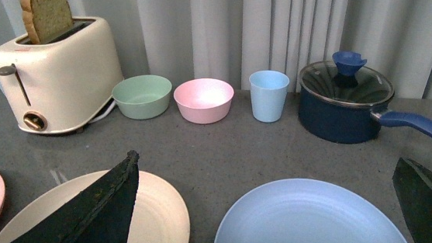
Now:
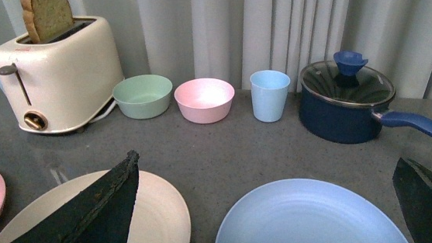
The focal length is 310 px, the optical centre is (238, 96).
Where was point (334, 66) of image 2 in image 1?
[333, 66]
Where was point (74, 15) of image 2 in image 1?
[73, 16]
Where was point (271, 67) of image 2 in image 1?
[270, 67]
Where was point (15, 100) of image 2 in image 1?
[15, 101]
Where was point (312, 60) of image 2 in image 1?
[311, 61]
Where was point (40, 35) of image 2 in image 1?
[40, 35]
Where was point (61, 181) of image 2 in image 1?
[61, 181]
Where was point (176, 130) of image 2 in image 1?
[175, 130]
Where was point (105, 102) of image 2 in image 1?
[105, 102]
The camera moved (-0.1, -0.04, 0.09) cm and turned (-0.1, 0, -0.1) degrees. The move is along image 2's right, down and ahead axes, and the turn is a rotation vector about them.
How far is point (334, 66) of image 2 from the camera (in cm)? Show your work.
Match in image 1: (333, 66)
Lens distortion: small
With the camera's turn undone = (333, 66) rotated by (0.1, 0, 0.1) degrees = (333, 66)
Shift in x = 333 − 334 = -1 px, too small to triangulate
Estimated depth ≈ 61.5 cm
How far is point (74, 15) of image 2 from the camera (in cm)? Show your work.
Match in image 1: (73, 16)
Lens distortion: small
With the camera's turn undone = (73, 16) rotated by (0.1, 0, 0.1) degrees = (73, 15)
Shift in x = 73 − 74 = -1 px, too small to triangulate
Estimated depth ≈ 64.0 cm
